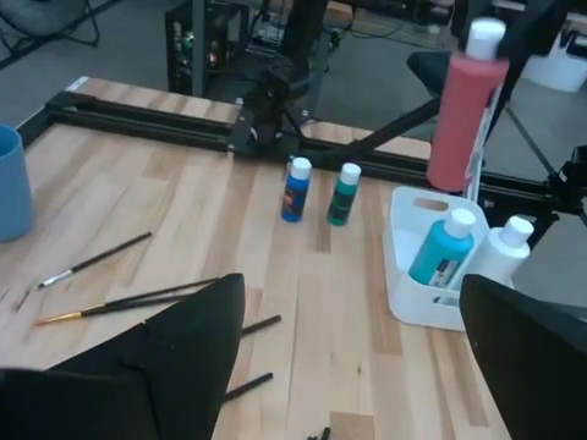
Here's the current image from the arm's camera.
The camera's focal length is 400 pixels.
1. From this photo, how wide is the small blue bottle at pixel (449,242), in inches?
2 in or so.
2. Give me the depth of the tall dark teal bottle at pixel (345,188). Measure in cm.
Roughly 58 cm.
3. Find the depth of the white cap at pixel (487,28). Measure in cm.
Around 31 cm.
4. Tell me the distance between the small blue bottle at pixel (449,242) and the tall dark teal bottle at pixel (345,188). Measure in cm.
Roughly 20 cm.
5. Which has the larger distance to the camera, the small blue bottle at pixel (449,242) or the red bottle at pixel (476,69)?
Looks like the small blue bottle.
